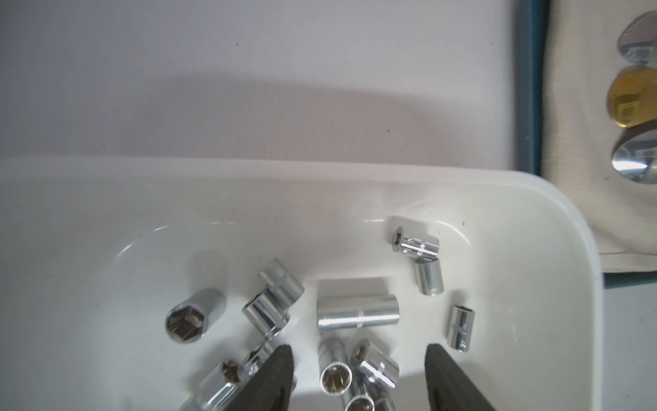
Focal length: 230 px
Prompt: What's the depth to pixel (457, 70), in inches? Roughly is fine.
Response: That's 6 in.

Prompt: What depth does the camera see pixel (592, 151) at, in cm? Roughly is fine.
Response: 16 cm or so.

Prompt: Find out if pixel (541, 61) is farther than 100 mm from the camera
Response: Yes.

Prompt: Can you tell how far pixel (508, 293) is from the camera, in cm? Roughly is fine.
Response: Approximately 15 cm.

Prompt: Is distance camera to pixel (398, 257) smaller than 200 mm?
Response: Yes.

